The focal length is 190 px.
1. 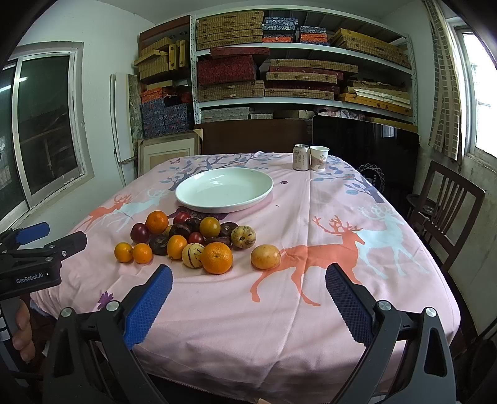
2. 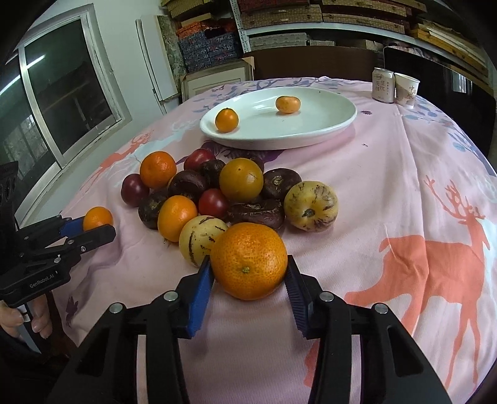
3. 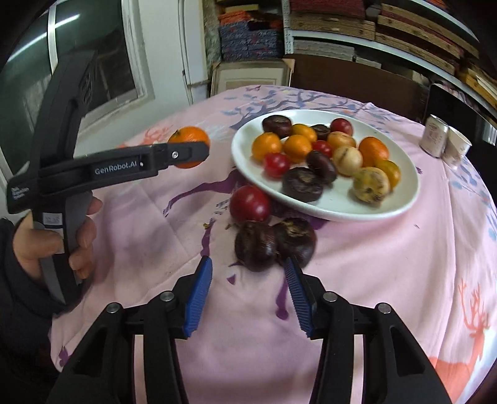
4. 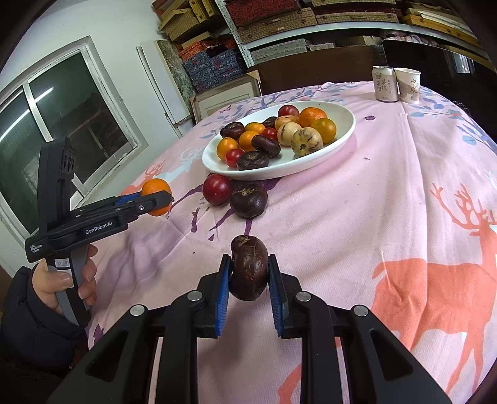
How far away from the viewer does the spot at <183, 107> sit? around 56.0 in
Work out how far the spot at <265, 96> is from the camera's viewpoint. around 24.0 in
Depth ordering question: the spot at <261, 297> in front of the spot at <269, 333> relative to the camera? nope
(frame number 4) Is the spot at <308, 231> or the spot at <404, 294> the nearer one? the spot at <404, 294>
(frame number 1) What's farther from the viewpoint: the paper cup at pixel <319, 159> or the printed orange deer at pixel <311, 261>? the paper cup
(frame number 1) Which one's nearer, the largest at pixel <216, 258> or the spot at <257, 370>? the spot at <257, 370>
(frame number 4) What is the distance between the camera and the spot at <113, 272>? around 8.9 in
